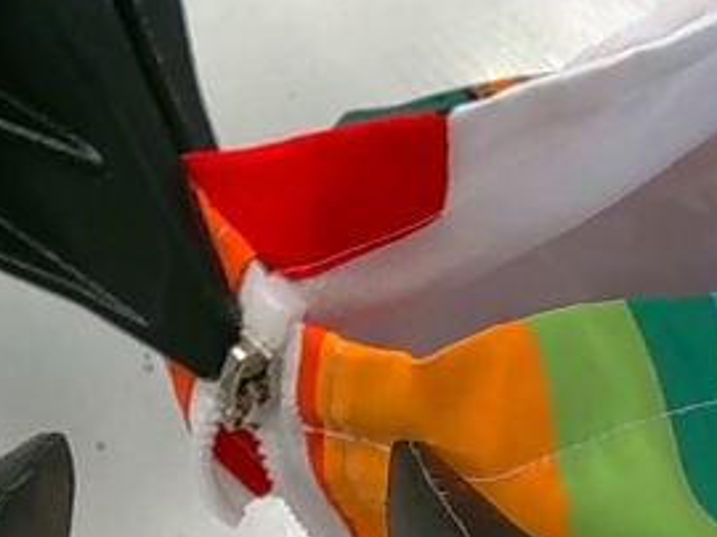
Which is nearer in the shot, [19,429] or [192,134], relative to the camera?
[192,134]

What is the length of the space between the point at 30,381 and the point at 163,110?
0.320 meters

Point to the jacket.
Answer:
(667, 469)

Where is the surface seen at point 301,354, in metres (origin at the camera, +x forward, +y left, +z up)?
(0.143, 0.008, -0.012)

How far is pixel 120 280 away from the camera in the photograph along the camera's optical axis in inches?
6.06

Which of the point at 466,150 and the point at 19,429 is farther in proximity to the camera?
the point at 19,429

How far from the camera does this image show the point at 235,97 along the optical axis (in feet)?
1.454

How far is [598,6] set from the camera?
15.44 inches

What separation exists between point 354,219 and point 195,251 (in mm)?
24

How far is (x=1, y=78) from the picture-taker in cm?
15.6

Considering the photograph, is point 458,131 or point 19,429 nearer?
point 458,131

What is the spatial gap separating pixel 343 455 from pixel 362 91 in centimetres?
29.1

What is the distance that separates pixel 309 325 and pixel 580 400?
0.040m

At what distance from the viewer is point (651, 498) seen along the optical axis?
154mm

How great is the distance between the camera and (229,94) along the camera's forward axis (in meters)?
0.444

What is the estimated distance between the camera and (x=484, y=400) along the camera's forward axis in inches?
5.69

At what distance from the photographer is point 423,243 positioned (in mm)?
162

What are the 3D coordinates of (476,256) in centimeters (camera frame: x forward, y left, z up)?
(17.2, -1.9, 0.2)
